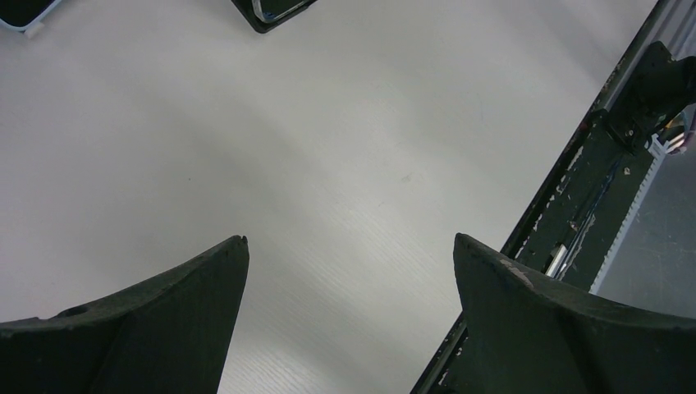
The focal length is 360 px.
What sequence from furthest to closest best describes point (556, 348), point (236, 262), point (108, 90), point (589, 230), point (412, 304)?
point (589, 230) → point (412, 304) → point (108, 90) → point (236, 262) → point (556, 348)

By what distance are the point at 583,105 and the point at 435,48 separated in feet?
0.778

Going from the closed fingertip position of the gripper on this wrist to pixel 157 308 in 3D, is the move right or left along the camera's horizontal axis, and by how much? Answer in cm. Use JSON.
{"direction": "left", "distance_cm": 4.3}

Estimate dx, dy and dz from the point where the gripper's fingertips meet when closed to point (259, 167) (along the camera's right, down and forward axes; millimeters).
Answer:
(-87, -48, 186)

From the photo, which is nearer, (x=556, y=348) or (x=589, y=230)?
(x=556, y=348)

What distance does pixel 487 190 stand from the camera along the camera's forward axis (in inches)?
16.40

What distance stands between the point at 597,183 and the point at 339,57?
382mm

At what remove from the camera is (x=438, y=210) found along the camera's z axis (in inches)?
15.45

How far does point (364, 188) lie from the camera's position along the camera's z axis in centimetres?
36.7

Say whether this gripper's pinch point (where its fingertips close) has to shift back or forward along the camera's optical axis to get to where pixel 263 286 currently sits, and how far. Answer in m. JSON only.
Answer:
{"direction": "forward", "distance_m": 0.175}

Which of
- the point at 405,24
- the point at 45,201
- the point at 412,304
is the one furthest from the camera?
the point at 405,24

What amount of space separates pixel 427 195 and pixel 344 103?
0.440ft

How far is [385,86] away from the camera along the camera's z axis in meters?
0.390

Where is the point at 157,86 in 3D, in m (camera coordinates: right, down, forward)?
(-0.176, -0.100, 0.315)

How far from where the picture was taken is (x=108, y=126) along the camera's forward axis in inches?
11.78

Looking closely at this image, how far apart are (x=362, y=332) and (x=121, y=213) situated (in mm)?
241

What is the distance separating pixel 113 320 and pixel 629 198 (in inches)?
23.75

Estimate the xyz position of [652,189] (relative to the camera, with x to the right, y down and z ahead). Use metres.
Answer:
(0.435, -0.014, 0.509)

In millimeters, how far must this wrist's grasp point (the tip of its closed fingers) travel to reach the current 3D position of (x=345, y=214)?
208

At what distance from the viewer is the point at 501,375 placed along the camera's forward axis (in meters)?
0.100

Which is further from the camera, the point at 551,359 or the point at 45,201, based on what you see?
the point at 45,201

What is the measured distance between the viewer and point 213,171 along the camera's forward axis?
0.322 meters

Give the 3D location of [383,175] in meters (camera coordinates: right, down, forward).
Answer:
(0.032, -0.025, 0.376)

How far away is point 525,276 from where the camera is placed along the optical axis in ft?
0.317

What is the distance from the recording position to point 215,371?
0.374ft

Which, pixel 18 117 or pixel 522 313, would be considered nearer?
pixel 522 313

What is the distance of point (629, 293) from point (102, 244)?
609 millimetres
